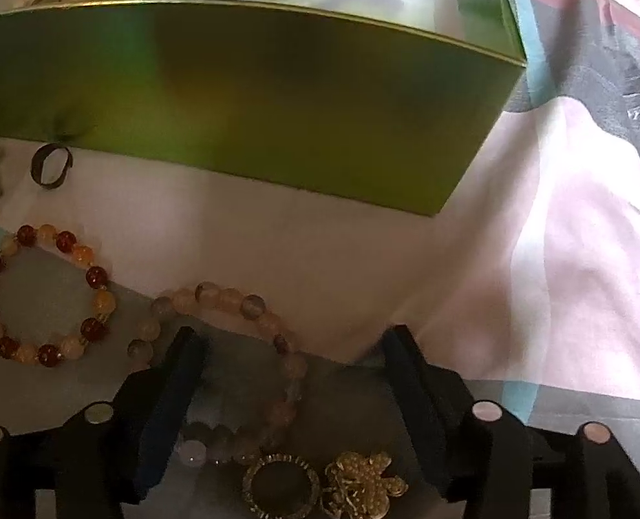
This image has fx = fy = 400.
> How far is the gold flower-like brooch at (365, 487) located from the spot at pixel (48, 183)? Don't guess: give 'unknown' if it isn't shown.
About 157 millimeters
